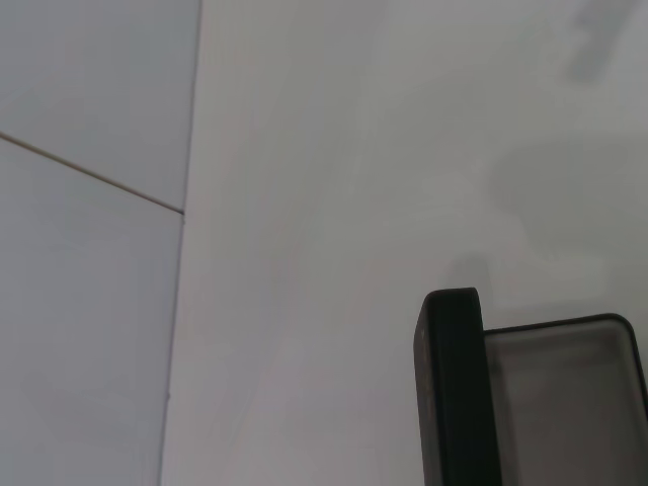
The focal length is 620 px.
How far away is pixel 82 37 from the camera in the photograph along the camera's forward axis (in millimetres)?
426

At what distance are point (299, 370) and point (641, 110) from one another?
0.213 m

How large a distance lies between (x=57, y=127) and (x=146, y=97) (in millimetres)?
82

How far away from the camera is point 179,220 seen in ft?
1.466

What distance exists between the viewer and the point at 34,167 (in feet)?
1.216

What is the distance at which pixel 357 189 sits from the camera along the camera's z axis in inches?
14.32

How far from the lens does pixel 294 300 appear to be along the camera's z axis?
36.7 centimetres

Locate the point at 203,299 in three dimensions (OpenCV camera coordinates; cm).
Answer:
(-7.7, 3.6, 41.8)

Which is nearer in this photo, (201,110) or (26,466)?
(26,466)

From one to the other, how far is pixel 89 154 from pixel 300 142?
0.137m

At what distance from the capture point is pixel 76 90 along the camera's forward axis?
0.409 metres

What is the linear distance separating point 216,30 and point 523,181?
33.8cm

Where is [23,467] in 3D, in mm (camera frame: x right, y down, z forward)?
(-152, 115, 322)

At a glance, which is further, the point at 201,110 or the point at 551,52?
the point at 201,110

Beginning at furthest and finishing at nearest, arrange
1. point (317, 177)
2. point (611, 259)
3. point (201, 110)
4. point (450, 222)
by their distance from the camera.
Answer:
point (201, 110)
point (317, 177)
point (450, 222)
point (611, 259)

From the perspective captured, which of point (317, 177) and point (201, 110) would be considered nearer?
point (317, 177)

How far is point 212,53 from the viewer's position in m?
0.523

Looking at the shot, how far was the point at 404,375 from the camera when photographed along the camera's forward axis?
0.305m

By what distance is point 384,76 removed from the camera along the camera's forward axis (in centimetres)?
38.5

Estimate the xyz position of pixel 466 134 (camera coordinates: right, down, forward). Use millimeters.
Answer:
(79, -59, 326)

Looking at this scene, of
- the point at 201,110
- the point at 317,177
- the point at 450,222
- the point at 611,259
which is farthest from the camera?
the point at 201,110

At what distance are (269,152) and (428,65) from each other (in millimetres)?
124

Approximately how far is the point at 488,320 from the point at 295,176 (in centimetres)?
17.0
